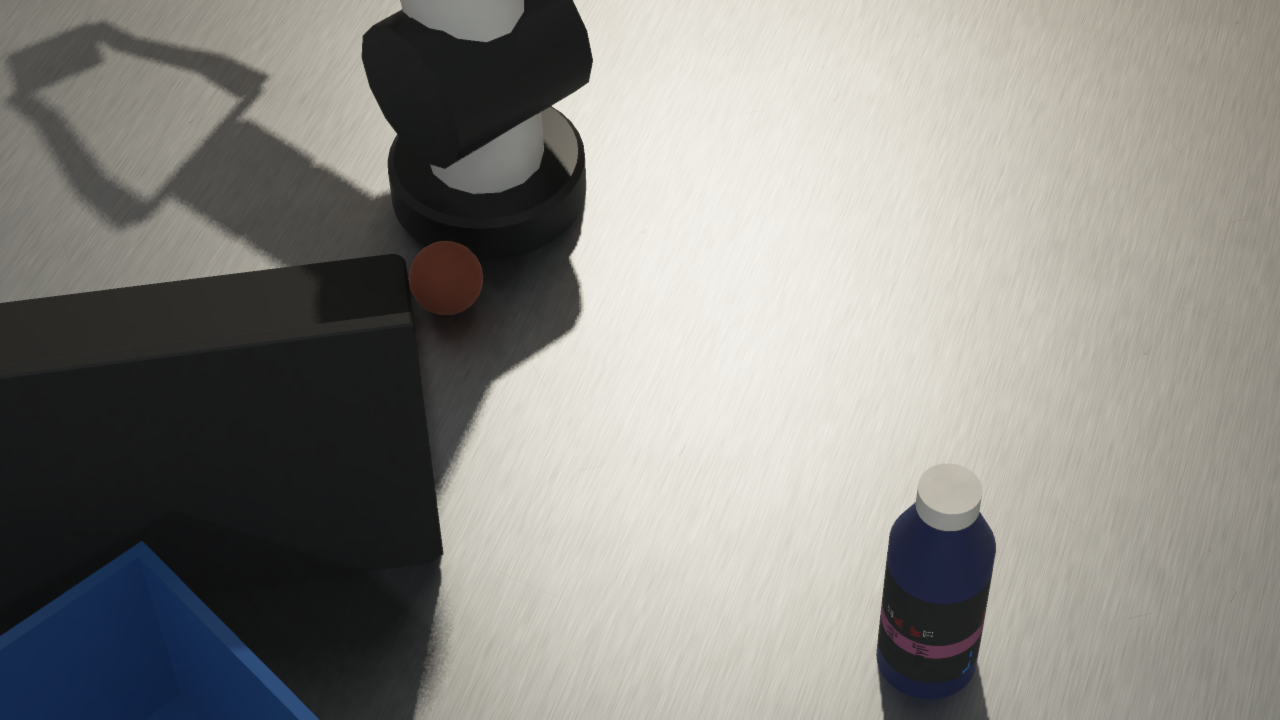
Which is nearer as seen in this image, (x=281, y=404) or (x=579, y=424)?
(x=281, y=404)

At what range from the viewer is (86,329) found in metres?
1.307

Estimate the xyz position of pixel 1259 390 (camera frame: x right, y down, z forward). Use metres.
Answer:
(0.348, 0.017, 1.278)

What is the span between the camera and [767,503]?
4.039 ft

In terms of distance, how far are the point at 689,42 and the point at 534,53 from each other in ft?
0.740

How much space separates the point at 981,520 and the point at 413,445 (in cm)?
27.7

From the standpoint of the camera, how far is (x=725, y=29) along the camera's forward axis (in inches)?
58.61

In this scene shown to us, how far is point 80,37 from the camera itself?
1494mm

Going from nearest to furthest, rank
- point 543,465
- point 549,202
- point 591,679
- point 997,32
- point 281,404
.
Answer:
1. point 281,404
2. point 591,679
3. point 543,465
4. point 549,202
5. point 997,32

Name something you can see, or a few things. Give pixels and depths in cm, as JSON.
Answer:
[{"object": "laptop", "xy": [215, 431], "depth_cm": 108.0}, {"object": "bottle", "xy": [936, 586], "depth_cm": 107.5}]

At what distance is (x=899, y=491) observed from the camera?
1.235 meters

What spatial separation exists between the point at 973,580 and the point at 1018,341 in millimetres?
263

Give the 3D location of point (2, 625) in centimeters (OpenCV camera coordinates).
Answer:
(-33.2, 13.8, 118.6)

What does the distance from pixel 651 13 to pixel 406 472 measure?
1.576ft

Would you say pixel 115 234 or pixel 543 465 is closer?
pixel 543 465

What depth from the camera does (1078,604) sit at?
3.885 ft

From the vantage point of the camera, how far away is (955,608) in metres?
1.089

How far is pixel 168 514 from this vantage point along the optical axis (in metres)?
1.130
